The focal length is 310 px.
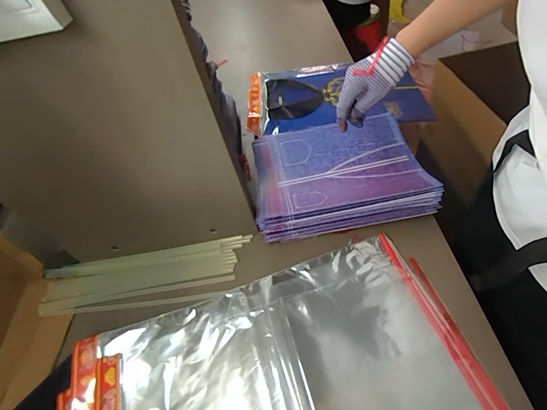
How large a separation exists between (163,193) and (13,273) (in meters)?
0.250

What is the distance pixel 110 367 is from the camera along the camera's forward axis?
0.428 meters

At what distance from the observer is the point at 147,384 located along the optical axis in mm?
419

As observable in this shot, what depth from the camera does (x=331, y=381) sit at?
391mm

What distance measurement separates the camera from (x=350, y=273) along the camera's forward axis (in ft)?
1.508

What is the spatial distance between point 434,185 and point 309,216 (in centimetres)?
20.6

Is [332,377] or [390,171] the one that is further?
[390,171]

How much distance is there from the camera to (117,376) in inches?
16.67

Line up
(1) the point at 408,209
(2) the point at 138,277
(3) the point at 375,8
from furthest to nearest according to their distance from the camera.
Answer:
(3) the point at 375,8
(2) the point at 138,277
(1) the point at 408,209

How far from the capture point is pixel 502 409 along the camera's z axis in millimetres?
327

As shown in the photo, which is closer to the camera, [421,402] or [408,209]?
[421,402]

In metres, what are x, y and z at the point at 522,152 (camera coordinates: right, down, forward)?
(0.287, -0.061, 0.327)

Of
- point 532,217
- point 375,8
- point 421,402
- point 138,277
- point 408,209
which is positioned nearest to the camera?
point 532,217

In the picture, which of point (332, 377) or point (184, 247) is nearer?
point (332, 377)

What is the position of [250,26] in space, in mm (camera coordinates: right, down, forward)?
(-98, -848, 1494)

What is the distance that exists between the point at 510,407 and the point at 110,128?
57.6 centimetres

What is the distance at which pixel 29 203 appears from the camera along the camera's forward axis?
0.574 meters

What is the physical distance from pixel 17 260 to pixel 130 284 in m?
0.160

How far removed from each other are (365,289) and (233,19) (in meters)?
1.547

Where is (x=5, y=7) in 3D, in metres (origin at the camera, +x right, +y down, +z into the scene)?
(-0.193, -0.145, 0.253)

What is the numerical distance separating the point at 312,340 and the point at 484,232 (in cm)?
53.1

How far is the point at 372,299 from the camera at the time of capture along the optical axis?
0.440 metres

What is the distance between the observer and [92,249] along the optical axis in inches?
25.91
